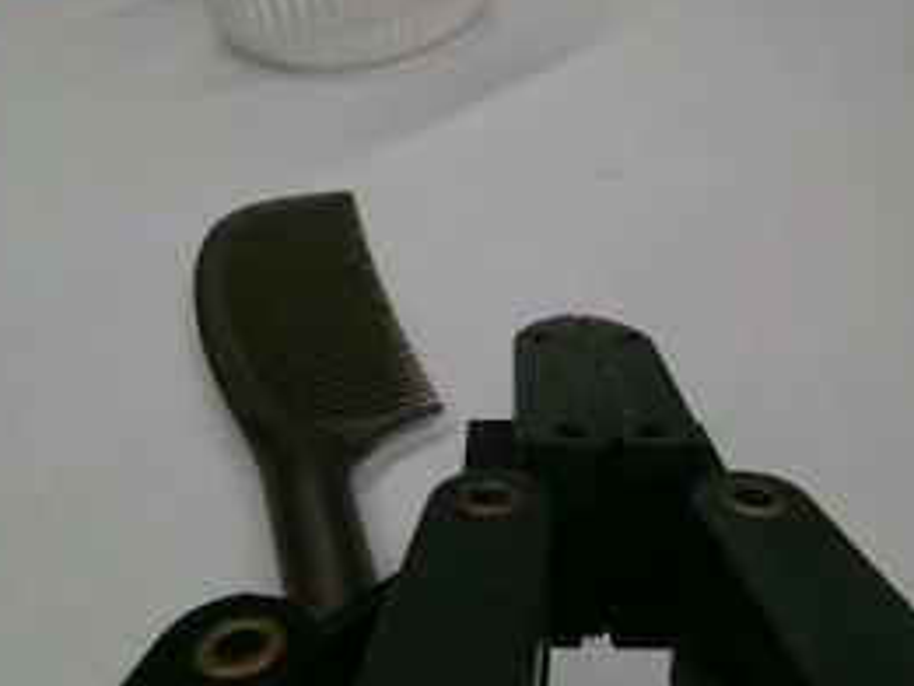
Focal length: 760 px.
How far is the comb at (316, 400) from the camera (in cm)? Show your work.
True span ≈ 4.6 cm
Edge pixels: (241, 425), (417, 367)
Span in pixels = √((417 - 241)² + (425 - 367)²) = 185 px
Distance = focal length × true span / span in pixels = 760 × 4.6 / 185 = 18.9 cm
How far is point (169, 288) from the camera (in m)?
0.221
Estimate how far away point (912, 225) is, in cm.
25.1
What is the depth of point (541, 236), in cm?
24.1
